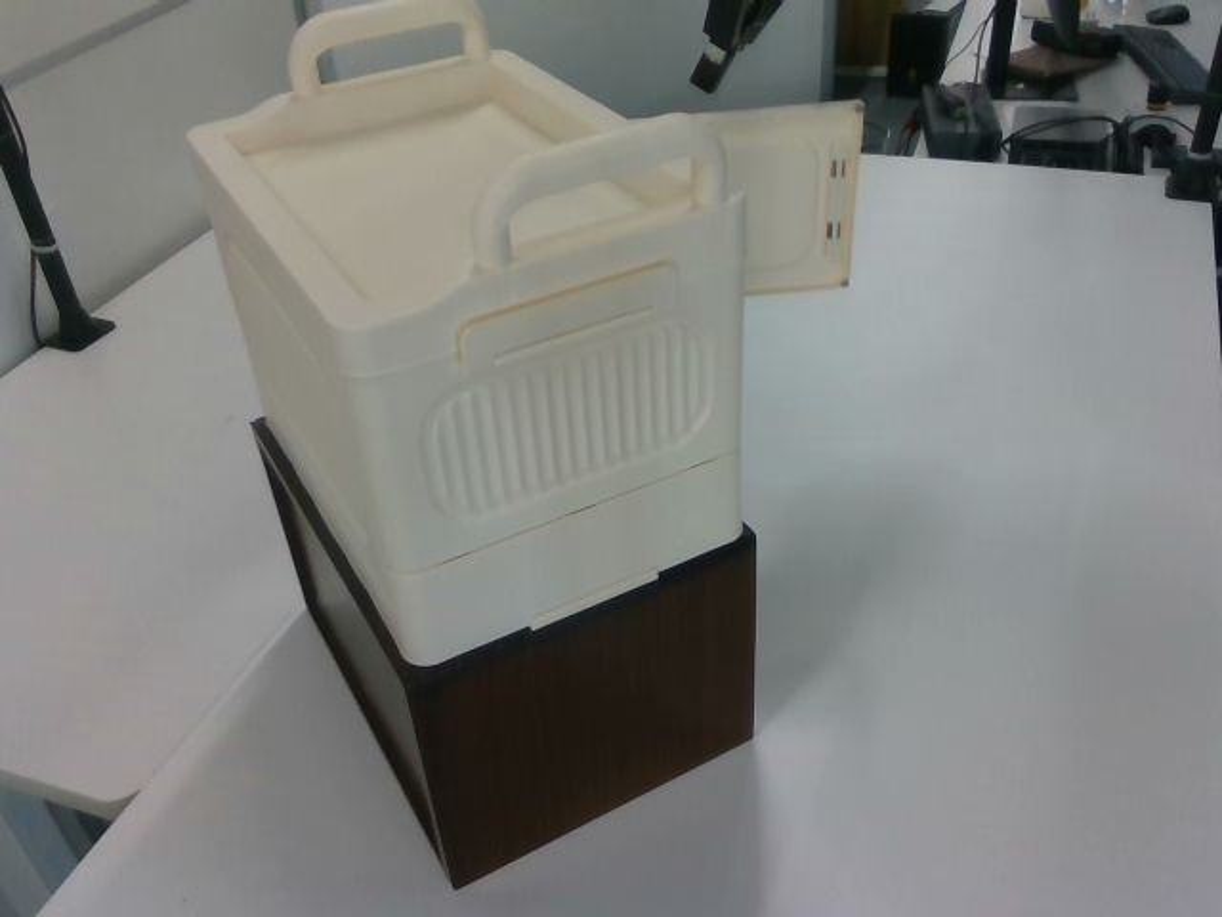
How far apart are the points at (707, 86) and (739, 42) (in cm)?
4.4
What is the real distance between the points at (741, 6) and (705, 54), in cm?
7.0
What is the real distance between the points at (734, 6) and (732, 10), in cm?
0.5
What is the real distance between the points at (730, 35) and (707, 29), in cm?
2.2
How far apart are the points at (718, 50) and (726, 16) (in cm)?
4.8
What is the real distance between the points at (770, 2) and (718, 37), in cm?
5.4
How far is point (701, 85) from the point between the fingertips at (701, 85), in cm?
0.7
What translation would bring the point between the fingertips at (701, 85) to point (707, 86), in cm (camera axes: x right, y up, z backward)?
0.4, -0.4, 0.8
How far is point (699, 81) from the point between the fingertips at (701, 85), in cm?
1.2
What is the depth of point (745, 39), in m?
0.96
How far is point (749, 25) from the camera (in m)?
0.94
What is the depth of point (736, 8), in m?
0.90
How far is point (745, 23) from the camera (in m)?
0.94
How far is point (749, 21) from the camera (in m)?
0.94
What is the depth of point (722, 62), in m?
0.97
